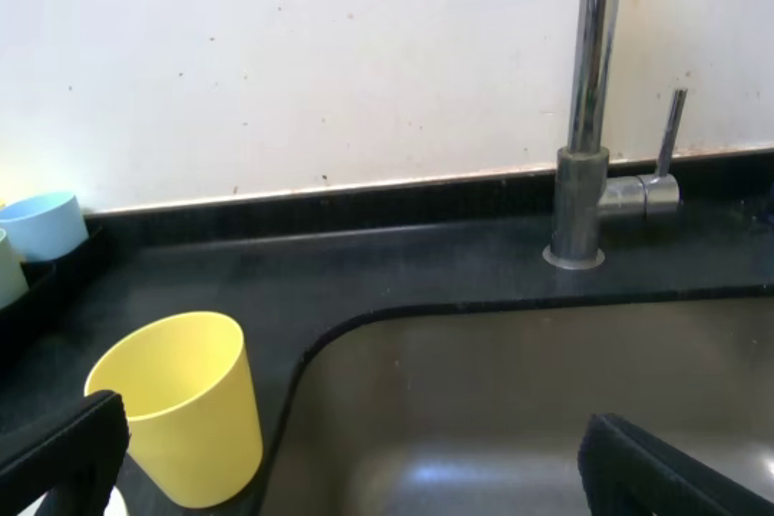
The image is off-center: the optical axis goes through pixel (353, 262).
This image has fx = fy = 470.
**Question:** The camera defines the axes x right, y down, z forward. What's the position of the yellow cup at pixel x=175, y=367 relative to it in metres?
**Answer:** [-0.102, 0.060, 0.268]

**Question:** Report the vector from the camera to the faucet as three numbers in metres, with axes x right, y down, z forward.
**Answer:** [0.190, -0.051, 0.371]

